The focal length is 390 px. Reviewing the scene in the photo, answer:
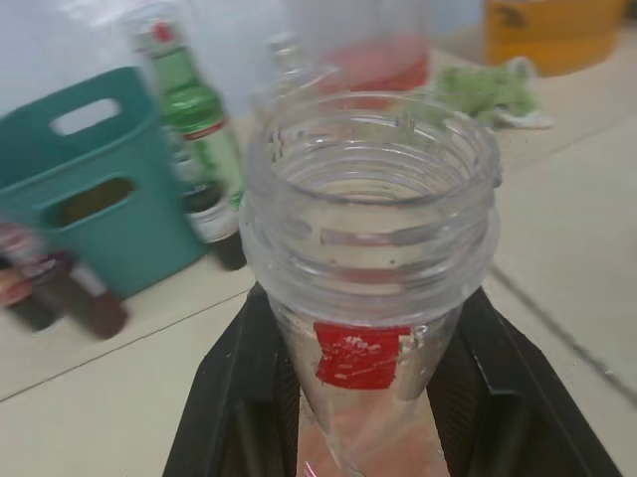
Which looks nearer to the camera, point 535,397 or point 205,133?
point 535,397

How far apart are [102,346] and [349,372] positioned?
0.354m

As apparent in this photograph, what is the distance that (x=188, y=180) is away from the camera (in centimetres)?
32.5

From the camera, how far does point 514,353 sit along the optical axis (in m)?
0.061

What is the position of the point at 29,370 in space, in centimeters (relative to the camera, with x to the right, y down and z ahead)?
(-25.7, 12.0, 34.7)

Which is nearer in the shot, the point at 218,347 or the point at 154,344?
the point at 218,347

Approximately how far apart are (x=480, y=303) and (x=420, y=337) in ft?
0.050

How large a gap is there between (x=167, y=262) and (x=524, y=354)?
348 millimetres

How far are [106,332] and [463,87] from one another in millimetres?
425

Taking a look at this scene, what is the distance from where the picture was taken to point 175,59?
0.356m

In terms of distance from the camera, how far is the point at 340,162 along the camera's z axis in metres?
0.075

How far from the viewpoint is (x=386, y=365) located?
0.198ft

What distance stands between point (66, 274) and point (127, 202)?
7.2 centimetres

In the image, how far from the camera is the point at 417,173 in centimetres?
7.4

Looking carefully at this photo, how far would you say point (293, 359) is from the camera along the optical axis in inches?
2.59

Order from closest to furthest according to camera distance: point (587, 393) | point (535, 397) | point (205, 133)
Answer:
point (535, 397), point (587, 393), point (205, 133)

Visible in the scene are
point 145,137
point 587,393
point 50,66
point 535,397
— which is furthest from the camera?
point 50,66

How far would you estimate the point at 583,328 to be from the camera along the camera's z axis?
0.248 meters

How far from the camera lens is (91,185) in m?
0.303

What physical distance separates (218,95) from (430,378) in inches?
15.12

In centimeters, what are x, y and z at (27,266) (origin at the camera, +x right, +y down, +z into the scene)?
(-23.3, 2.5, 31.3)

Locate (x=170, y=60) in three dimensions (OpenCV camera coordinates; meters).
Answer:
(-0.133, -0.160, 0.355)
